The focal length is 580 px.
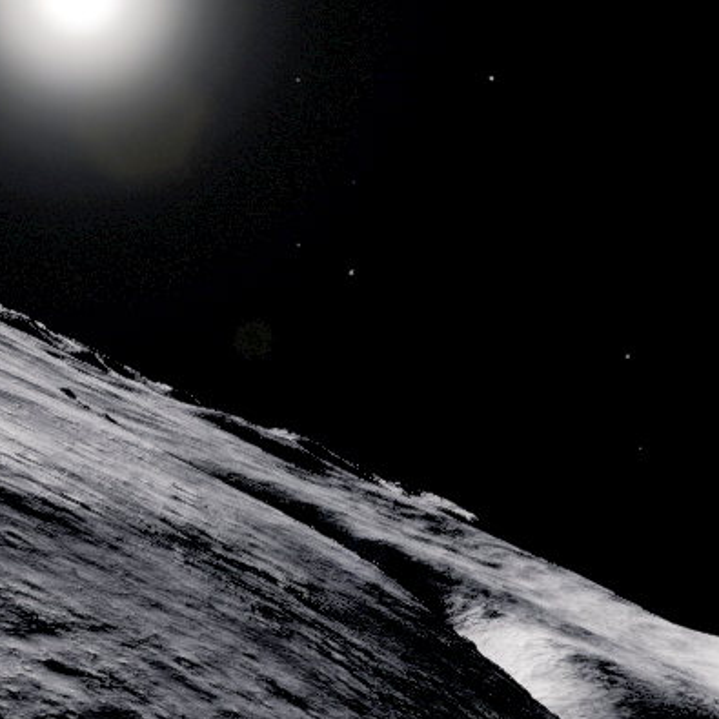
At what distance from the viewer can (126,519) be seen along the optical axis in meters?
17.8

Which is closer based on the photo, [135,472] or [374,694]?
[374,694]

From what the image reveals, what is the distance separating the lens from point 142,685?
8.88m

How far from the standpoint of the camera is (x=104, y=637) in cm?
974

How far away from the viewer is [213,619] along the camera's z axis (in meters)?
13.9

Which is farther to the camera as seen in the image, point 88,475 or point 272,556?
point 272,556

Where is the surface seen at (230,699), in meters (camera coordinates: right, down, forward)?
(-2.53, 6.65, 10.34)

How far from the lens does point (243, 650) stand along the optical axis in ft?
42.8

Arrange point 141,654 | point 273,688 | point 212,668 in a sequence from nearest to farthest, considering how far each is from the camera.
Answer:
point 141,654 < point 212,668 < point 273,688

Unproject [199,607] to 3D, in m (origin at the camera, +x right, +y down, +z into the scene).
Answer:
(-4.22, 6.53, 14.13)

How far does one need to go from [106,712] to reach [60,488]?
11.3 metres

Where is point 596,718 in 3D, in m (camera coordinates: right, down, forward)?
(29.99, 46.42, 72.68)

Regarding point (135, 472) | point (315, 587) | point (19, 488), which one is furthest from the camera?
point (135, 472)

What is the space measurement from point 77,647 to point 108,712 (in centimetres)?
171

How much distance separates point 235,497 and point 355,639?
17.8m

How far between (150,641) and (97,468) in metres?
14.3

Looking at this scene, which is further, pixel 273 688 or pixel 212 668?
pixel 273 688

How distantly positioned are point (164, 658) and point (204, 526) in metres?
13.0

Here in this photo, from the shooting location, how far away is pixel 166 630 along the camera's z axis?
11579 mm

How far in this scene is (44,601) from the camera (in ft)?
32.0

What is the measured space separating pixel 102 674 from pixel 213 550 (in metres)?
12.1

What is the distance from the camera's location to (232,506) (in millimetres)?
31453

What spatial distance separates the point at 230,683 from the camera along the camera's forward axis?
11.0 meters
